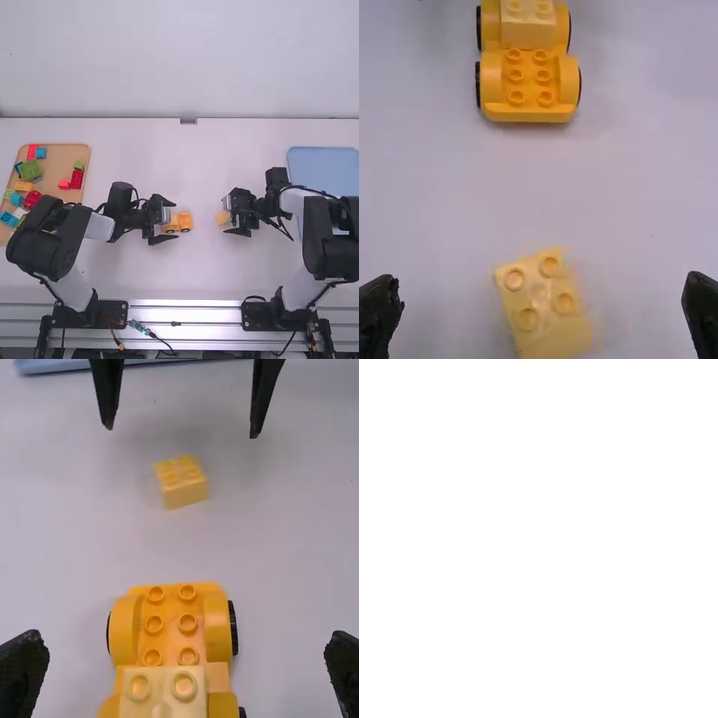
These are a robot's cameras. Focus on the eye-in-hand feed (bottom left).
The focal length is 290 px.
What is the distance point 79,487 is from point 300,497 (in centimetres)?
17.7

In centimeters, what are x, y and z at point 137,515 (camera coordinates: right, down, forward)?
(-3.2, -1.8, 22.0)

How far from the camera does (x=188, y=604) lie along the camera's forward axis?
14.6 centimetres

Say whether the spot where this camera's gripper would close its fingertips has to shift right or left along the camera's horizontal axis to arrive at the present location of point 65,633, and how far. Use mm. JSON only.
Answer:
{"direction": "left", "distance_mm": 67}

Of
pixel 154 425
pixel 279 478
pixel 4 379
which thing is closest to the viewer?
pixel 279 478

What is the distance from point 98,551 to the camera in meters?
0.20

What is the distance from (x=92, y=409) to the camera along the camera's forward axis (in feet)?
1.11

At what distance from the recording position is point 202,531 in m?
0.20

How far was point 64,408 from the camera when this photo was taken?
0.35m

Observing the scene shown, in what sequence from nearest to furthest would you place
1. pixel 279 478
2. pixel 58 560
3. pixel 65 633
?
pixel 65 633 < pixel 58 560 < pixel 279 478

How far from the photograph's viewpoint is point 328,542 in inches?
7.25

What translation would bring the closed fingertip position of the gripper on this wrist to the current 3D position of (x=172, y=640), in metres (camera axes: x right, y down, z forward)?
(-0.005, 0.012, 0.041)

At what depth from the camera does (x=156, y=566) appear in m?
0.19

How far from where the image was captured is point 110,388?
0.18m

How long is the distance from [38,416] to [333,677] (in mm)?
380

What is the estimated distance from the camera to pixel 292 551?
0.18m

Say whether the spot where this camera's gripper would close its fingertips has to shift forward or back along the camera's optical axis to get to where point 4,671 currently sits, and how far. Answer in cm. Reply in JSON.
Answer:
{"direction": "back", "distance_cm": 2.0}

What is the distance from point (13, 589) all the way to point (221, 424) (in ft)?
0.75

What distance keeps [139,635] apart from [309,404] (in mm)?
278

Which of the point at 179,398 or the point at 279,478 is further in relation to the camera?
the point at 179,398

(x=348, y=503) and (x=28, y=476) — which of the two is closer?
(x=348, y=503)

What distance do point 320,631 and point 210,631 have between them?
65 millimetres

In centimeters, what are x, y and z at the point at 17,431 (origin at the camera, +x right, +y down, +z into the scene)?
(-18.1, -12.0, 32.8)

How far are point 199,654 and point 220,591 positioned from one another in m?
0.03

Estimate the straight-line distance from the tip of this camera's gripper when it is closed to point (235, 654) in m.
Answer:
0.05

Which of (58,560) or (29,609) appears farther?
(58,560)

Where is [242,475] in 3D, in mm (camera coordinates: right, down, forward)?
(51, -51, 234)
